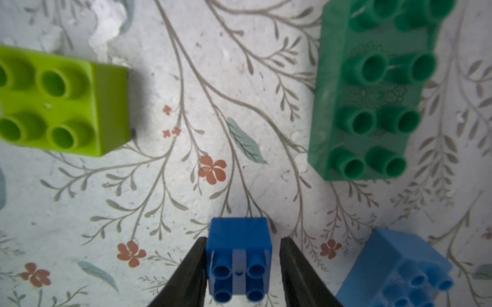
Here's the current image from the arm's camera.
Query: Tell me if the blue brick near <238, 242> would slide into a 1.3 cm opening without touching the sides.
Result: No.
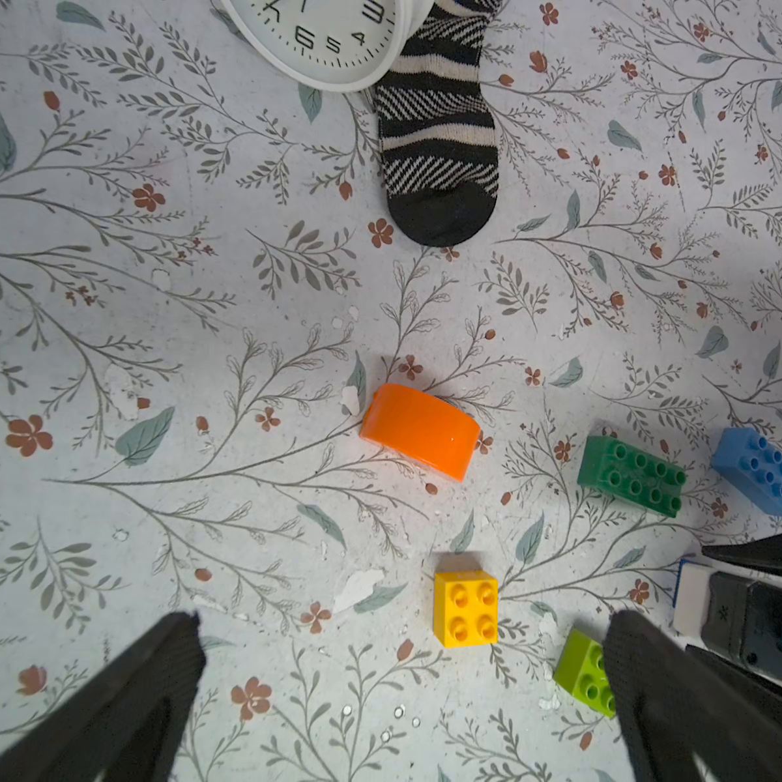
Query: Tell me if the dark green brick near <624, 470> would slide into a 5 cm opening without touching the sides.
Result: Yes.
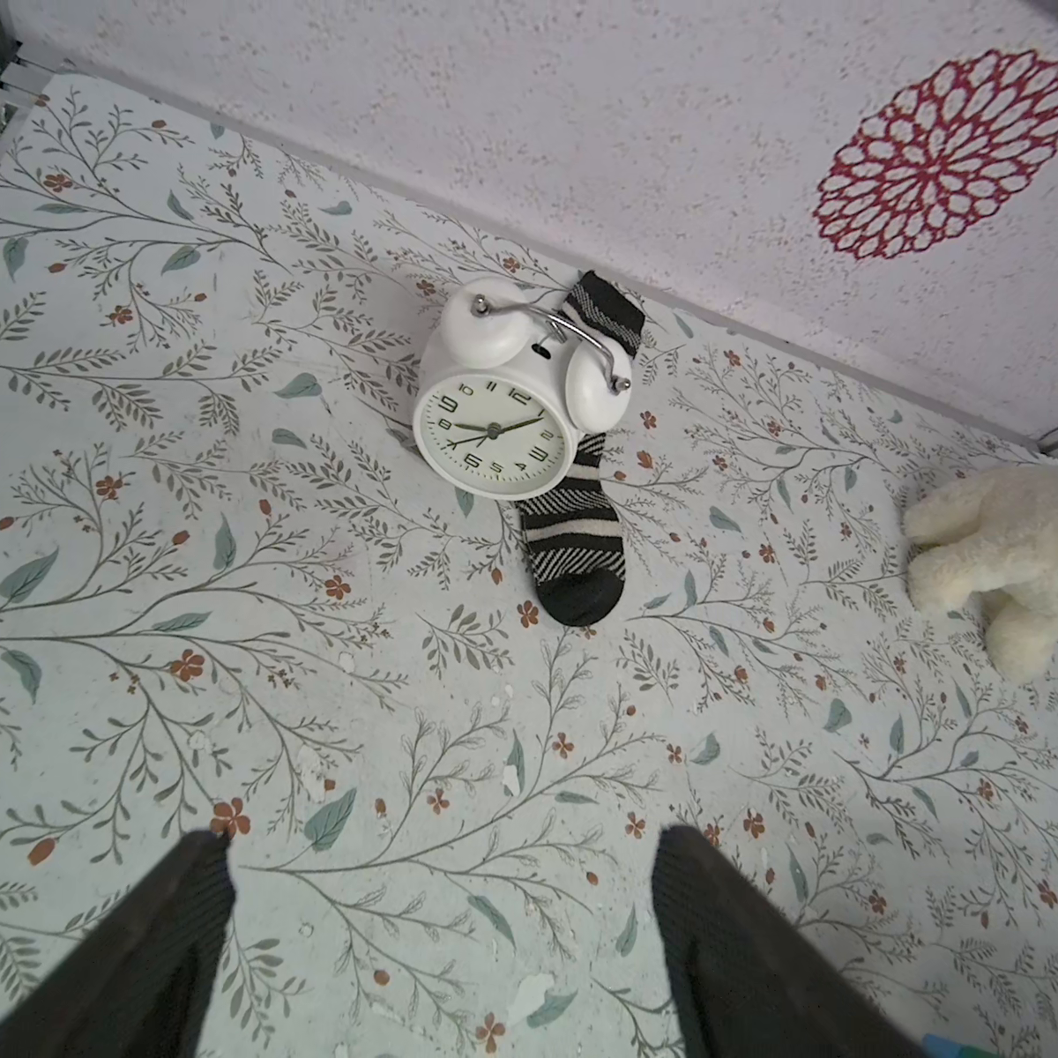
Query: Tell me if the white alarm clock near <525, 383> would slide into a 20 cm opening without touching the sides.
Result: Yes.
